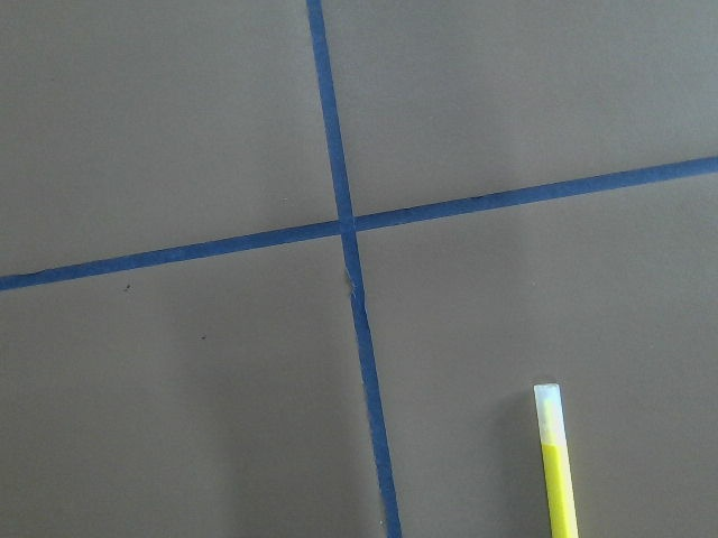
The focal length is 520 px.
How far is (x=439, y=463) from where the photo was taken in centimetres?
34.2

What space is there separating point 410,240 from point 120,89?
23.1 cm

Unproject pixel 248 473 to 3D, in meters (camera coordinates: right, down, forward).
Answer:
(-0.076, 0.140, 0.352)

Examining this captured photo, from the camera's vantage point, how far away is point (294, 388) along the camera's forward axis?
35.1cm

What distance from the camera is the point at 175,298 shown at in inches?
14.16

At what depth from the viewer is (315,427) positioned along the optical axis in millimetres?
349

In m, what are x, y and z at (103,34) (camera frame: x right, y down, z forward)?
(-0.183, -0.166, 0.369)

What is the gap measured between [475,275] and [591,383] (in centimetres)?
10.2

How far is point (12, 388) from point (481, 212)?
351 mm

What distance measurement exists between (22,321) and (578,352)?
0.383 metres

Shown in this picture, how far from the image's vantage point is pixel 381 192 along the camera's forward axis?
1.146 ft

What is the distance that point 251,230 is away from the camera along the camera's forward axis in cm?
35.6

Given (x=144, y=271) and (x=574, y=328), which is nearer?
(x=574, y=328)

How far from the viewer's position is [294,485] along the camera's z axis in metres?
0.350

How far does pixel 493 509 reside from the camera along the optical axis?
0.338 m

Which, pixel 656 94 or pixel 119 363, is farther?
pixel 119 363

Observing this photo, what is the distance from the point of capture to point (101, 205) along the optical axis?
1.200 feet

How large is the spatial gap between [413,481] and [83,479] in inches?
9.05

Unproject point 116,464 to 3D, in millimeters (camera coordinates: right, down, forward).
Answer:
(-170, 138, 361)

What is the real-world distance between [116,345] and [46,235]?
0.308 ft
